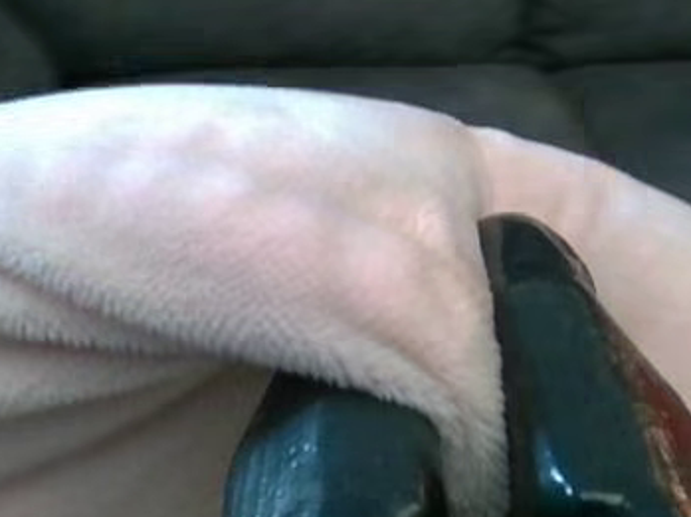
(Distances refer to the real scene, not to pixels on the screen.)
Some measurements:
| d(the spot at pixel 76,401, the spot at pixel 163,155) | 1.0 in |
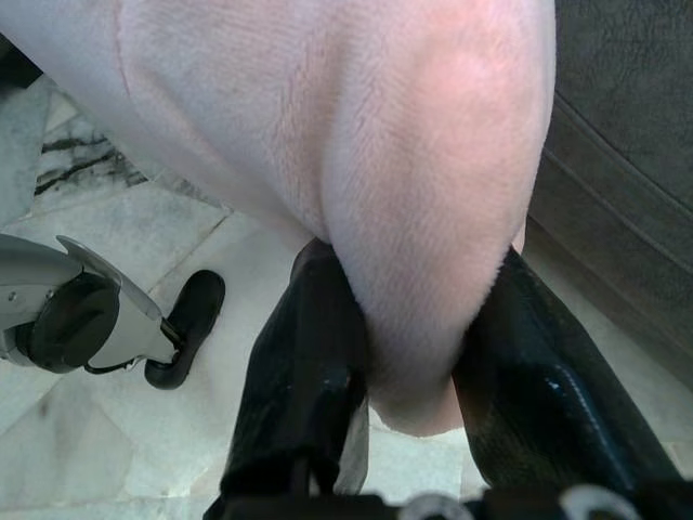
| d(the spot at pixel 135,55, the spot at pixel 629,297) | 18.3 in |
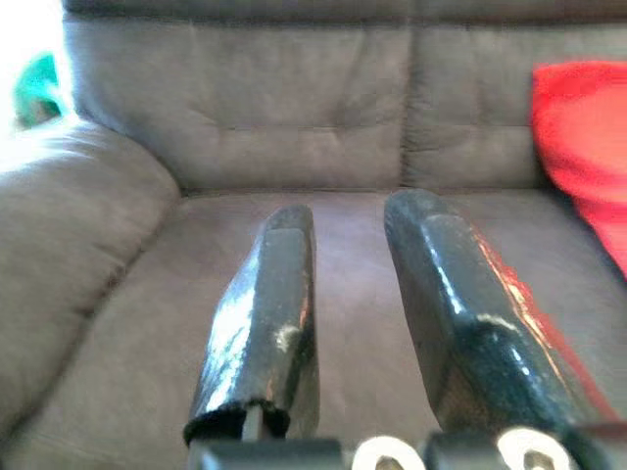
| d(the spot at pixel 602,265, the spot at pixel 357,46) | 21.4 in |
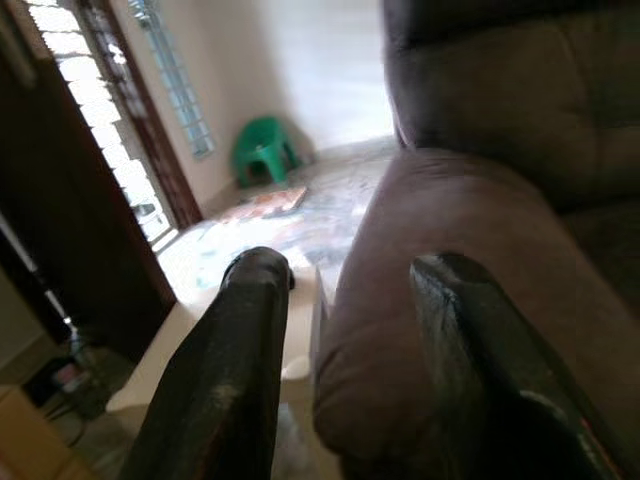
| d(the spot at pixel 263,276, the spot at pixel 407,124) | 29.2 in |
